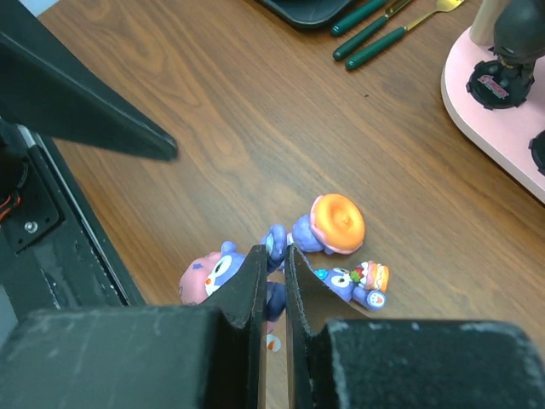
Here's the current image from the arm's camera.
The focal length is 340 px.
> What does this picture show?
A dark robotic gripper is closing on small colorful toy figures on a wooden table, with green-handled cutlery and a pink board nearby.
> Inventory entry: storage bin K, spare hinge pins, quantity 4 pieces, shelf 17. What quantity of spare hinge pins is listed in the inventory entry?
4 pieces
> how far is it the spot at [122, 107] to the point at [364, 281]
Roughly 23.7cm.
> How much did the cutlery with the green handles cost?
The photo can't tell us.
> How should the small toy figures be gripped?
Gently, without squeezing hard.
